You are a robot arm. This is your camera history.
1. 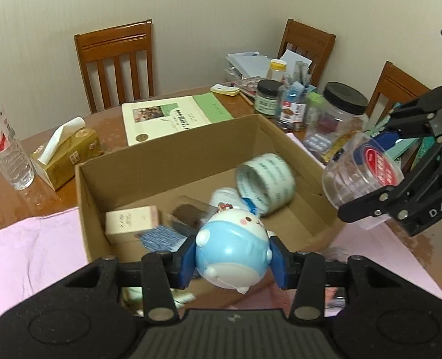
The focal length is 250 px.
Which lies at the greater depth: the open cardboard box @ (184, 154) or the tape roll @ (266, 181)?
open cardboard box
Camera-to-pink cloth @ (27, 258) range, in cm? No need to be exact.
29
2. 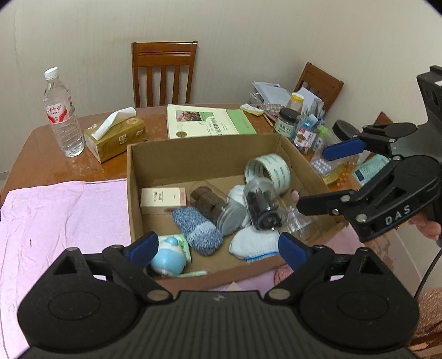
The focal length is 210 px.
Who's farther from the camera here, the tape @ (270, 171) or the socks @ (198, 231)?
tape
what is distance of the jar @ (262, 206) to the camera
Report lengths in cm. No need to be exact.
29
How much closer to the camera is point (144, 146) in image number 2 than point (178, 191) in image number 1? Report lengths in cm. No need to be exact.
10
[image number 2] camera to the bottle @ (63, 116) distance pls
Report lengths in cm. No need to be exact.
33
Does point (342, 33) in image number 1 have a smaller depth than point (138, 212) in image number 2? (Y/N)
N
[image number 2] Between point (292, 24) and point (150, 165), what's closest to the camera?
point (150, 165)
